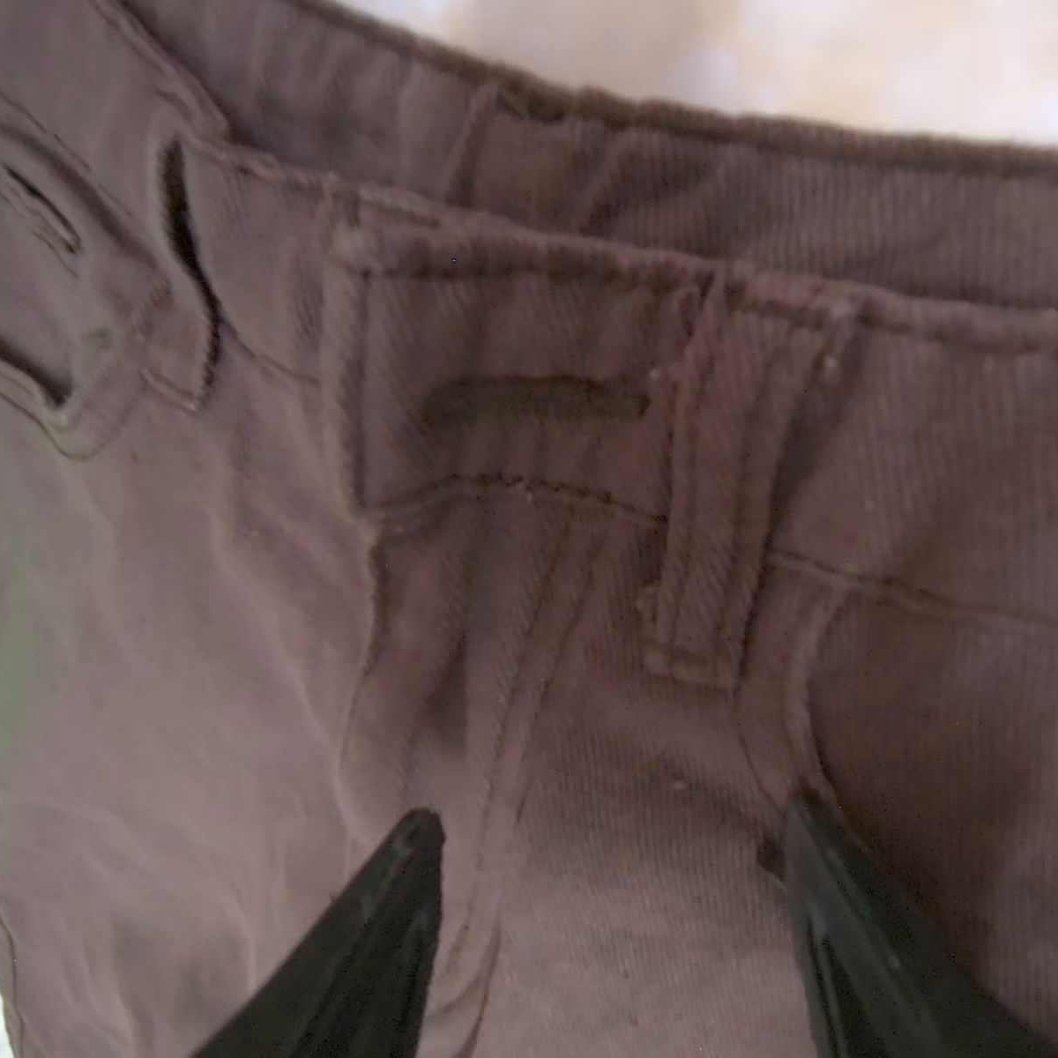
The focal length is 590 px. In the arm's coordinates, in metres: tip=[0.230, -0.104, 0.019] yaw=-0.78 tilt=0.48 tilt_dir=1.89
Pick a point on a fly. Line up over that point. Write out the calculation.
Fly: at (536, 686)
Spot straight below the gripper: (627, 829)
Gap right in the image ≈ -0.018 m
Gap up in the image ≈ 0.021 m
Image right, in the arm's axes = (cos(yaw), sin(yaw)) = (cos(-0.78), sin(-0.78)) = (0.711, -0.703)
Image up, in the arm's axes = (-sin(yaw), cos(yaw)) = (0.703, 0.711)
Move = gap right × image right + gap up × image up = -0.018 × (0.711, -0.703) + 0.021 × (0.703, 0.711) = (0.002, 0.028) m
New position = tip + move = (0.230, -0.104) + (0.002, 0.028) = (0.232, -0.076) m
Distance to move = √(0.002² + 0.028²) = 0.028 m
Already lined up (within 0.02 m)? 0.028 ≥ 0.02, so no
